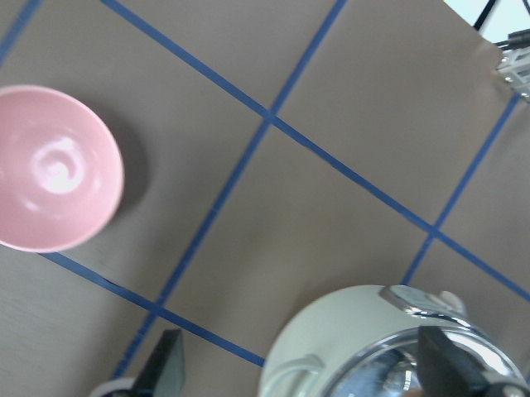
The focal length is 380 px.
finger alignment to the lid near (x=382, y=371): 9.6 centimetres right / 12.6 centimetres down
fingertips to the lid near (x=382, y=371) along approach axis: 18.9 centimetres
